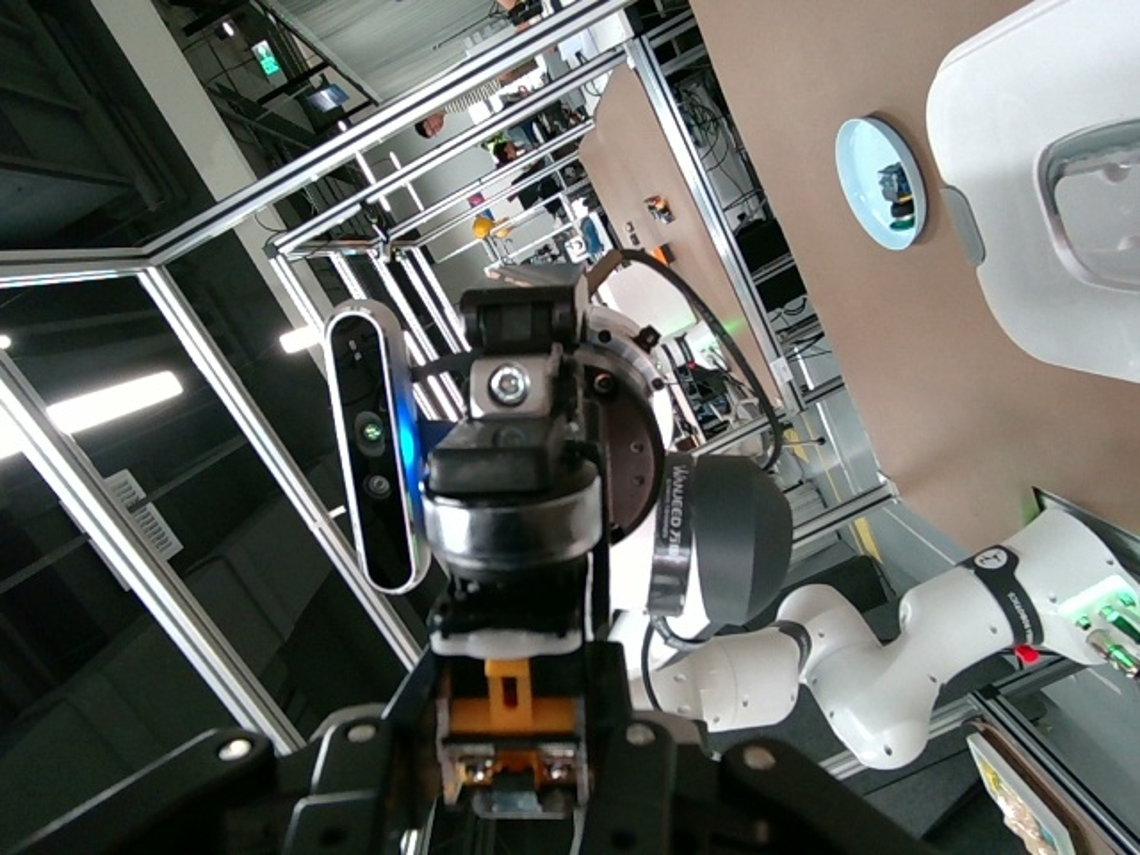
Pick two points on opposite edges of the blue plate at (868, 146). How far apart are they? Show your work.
Actual span ≈ 17.8 cm
Opposite edges: (860, 118), (904, 248)
Span in the image = √((904 − 860)² + (248 − 118)²) = 137 px
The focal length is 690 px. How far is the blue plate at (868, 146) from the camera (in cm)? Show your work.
Distance = focal length × actual span ÷ span in the image = 690 × 17.8 ÷ 137 = 89.6 cm
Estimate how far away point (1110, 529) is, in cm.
80.7
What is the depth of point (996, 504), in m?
1.065
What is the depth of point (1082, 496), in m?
0.833
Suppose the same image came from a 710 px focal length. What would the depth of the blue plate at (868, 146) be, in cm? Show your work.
Distance = focal length × actual span ÷ span in the image = 710 × 17.8 ÷ 137 = 92.2 cm
